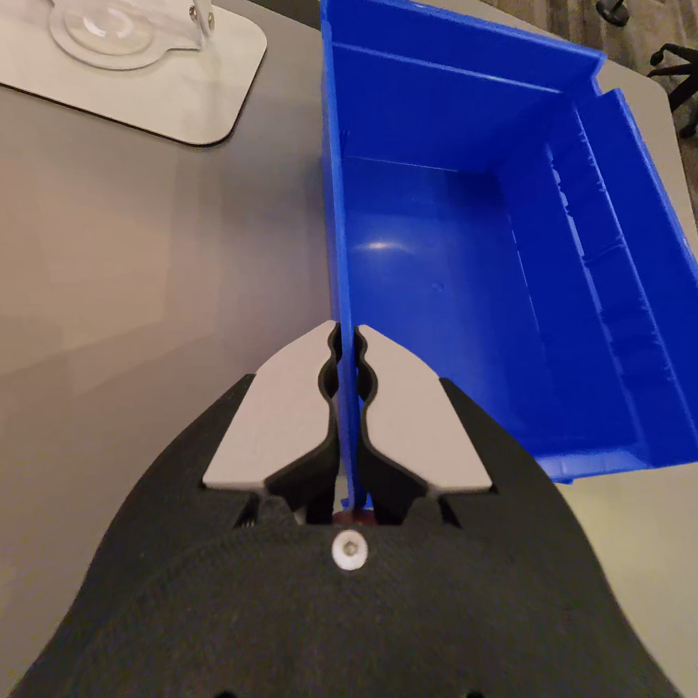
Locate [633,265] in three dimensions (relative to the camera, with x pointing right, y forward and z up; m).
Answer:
(0.190, 0.196, 0.055)

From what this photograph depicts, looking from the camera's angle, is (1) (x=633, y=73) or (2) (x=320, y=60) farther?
(1) (x=633, y=73)

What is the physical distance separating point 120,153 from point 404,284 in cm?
24.3

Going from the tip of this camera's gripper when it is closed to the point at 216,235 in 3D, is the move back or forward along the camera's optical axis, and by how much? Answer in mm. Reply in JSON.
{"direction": "forward", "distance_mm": 82}

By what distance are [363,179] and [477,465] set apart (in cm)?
27.1

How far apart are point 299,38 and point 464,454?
0.42 meters

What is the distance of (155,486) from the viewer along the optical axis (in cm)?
6.2

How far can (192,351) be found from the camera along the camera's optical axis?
19.9 cm

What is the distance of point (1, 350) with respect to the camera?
0.576 feet

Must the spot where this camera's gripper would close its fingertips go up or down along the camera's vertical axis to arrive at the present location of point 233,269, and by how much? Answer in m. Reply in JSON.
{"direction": "up", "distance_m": 0.049}

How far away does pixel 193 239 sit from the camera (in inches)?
8.67

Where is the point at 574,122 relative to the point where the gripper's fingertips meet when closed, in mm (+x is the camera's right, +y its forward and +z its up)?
(176, 85, 167)

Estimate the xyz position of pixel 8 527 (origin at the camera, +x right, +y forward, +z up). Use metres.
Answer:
(-0.180, 0.155, -0.094)

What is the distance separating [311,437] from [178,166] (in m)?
0.27

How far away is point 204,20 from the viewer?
24.4 centimetres

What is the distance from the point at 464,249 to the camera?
26.6 centimetres

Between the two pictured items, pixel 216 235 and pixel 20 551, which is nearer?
pixel 20 551

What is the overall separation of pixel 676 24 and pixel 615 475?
3.86m

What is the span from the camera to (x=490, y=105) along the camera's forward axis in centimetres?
23.8

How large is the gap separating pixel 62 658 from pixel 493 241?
12.83 inches

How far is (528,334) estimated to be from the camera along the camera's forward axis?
0.834 ft

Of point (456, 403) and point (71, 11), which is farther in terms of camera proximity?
point (71, 11)

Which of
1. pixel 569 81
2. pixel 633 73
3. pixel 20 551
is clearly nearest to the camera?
pixel 20 551

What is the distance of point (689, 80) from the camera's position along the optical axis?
1.49 metres

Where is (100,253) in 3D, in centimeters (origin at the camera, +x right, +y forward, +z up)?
(-17.2, 20.3, 6.6)

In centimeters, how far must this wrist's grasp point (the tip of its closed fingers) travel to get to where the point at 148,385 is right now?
14.0

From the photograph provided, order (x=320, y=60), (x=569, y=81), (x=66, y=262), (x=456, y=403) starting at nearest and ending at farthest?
(x=456, y=403) < (x=66, y=262) < (x=569, y=81) < (x=320, y=60)
